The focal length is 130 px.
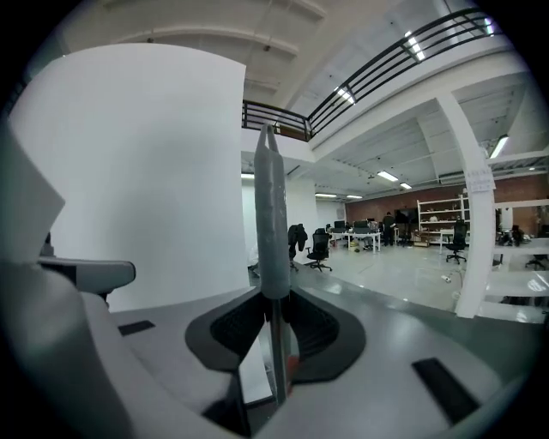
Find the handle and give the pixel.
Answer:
[272, 213]

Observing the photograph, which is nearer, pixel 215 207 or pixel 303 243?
pixel 215 207

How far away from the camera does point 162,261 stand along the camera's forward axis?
27.6 centimetres

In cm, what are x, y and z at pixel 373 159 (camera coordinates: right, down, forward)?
(226.1, -150.6, 243.8)

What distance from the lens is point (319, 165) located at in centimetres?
247.9

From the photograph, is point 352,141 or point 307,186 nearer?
point 352,141

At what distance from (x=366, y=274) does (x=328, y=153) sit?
289.7 centimetres

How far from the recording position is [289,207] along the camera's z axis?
11.491ft

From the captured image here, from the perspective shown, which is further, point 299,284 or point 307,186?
point 307,186

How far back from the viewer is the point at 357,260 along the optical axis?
384.0 cm

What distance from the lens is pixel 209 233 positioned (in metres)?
0.345

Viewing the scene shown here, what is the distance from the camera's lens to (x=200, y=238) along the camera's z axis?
331mm

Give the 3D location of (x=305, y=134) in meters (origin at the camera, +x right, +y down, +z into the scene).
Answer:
(0.596, -1.869, 2.366)

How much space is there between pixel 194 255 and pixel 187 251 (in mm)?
23

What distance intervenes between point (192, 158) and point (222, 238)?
0.885ft

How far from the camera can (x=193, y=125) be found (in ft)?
1.083

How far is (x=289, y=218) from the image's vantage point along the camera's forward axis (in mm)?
3504

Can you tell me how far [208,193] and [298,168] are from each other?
308.4 cm
